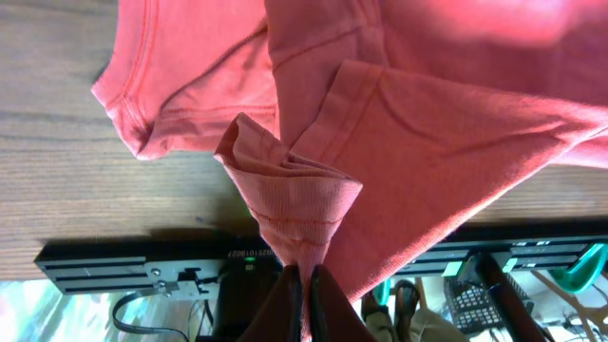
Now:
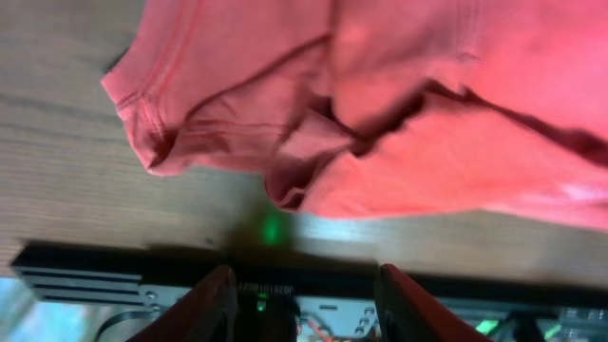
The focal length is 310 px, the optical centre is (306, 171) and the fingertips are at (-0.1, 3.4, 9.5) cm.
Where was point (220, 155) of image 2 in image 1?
[191, 136]
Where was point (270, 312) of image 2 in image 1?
[257, 271]
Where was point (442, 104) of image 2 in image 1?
[355, 72]
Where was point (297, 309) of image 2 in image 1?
[280, 266]
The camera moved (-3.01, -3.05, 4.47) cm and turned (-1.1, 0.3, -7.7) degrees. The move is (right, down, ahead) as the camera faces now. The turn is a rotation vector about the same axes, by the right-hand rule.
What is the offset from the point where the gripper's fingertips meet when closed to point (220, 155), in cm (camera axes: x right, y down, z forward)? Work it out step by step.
Match in image 1: (191, 136)
Lens distortion: small
Without the rotation = (191, 136) rotated by (1.1, -0.3, 7.7) degrees = (195, 115)
Disparity in y = 115 - 155 = -40 px
Pixels from centre = 115 - 171 = -56 px
Depth = (focal length · move down - pixels from centre · move ahead) / disparity = (310 · (-3.05) - (-56) · 4.47) / (-40) = (-945.5 - (-250.32)) / (-40) = -695.18 / (-40) = 17.4 cm
Right of the camera = (x - centre x) · depth / focal length = (220 - 306) · 17.4 / 310 = -4.8 cm
Down from the camera = (y - centre y) · depth / focal length = (155 - 171) · 17.4 / 310 = -0.9 cm
Offset = (right, down, depth) - fingertips = (-4.8, -0.9, 17.4) - (-0.1, 3.4, 9.5) = (-4.7, -4.3, 7.9) cm
Is that point where the fingertips would close? no
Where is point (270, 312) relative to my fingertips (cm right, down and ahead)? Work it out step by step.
Match in image 1: (257, 271)
Lens distortion: small
Without the rotation = (257, 271) rotated by (1.1, -0.3, 7.7) degrees = (243, 257)
Disparity in y = 257 - 312 = -55 px
Pixels from centre = 257 - 171 = 86 px
Depth = (focal length · move down - pixels from centre · move ahead) / disparity = (310 · (-3.05) - 86 · 4.47) / (-55) = (-945.5 - 384.42) / (-55) = -1329.92 / (-55) = 24.2 cm
Right of the camera = (x - centre x) · depth / focal length = (270 - 306) · 24.2 / 310 = -2.8 cm
Down from the camera = (y - centre y) · depth / focal length = (312 - 171) · 24.2 / 310 = 11.0 cm
Offset = (right, down, depth) - fingertips = (-2.8, 11.0, 24.2) - (-0.1, 3.4, 9.5) = (-2.7, 7.6, 14.7) cm
Is that point where the fingertips would close? no
